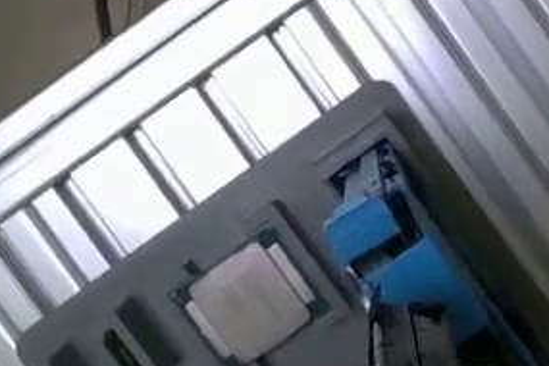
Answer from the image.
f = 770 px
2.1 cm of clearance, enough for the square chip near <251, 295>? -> Nope
